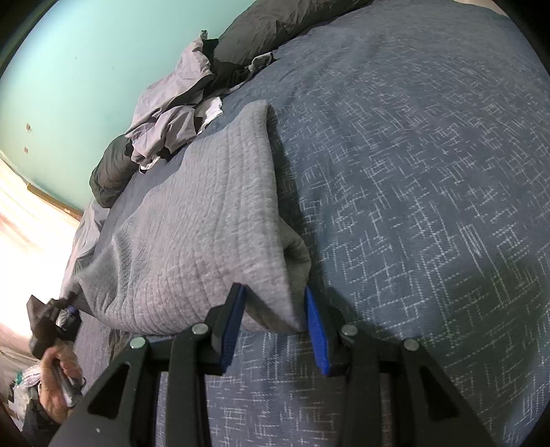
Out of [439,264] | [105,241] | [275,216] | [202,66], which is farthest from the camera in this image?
[105,241]

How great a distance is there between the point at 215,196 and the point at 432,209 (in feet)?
0.570

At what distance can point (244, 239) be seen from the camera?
0.424ft

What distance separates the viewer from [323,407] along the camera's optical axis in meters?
0.084

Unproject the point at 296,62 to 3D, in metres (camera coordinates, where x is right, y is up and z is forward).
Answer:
(0.045, 0.375, 0.336)

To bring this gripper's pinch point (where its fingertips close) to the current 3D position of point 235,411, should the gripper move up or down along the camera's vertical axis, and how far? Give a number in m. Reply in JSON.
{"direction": "down", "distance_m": 0.085}

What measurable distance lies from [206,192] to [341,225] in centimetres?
14.3

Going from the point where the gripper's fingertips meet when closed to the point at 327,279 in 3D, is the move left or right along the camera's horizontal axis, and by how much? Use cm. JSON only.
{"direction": "right", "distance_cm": 3.1}

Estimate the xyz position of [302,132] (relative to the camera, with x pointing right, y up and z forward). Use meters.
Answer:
(0.028, 0.111, 0.202)

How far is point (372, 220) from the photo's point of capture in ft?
0.395

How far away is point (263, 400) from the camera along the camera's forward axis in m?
0.105

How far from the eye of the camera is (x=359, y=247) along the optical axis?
12.0 centimetres

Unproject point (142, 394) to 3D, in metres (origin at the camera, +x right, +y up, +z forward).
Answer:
(-0.044, -0.052, 0.045)

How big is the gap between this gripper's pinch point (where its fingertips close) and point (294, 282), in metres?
0.016

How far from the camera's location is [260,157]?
0.181 m

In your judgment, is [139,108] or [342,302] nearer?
[342,302]

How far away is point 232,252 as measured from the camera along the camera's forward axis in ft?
0.421

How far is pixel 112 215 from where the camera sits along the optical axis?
863 mm

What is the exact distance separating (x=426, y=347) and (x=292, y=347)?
0.249ft

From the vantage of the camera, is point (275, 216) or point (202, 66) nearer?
point (275, 216)

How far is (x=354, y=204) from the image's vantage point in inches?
5.27

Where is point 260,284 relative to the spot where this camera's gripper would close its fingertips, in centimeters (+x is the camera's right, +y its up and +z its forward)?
(-1.0, 1.1, -1.3)

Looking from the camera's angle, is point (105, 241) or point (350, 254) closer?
point (350, 254)

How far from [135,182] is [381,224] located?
99.4 cm

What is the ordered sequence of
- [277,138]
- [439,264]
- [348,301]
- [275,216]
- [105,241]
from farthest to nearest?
[105,241] > [277,138] > [275,216] > [348,301] > [439,264]

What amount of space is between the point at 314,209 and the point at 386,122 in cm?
10.1

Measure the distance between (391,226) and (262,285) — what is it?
3.24 inches
